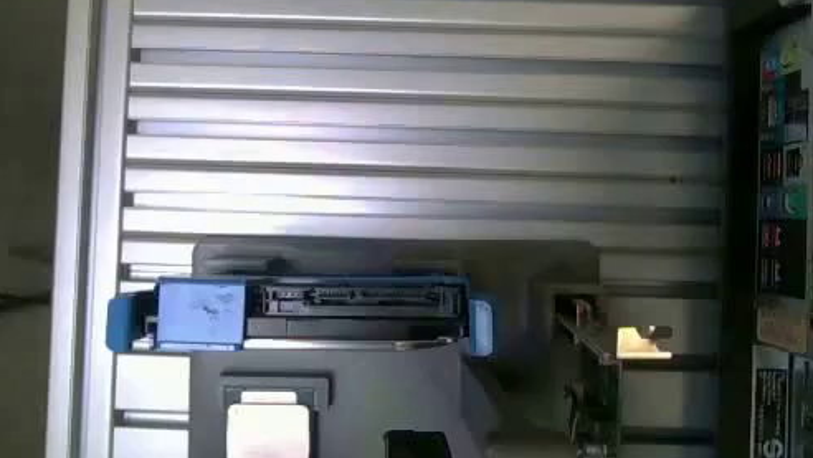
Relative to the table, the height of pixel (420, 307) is 15 cm.
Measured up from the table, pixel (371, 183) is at 0 cm.
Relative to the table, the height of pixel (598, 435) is 7 cm.
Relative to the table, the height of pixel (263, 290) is 15 cm.
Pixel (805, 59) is 5 cm above the table.
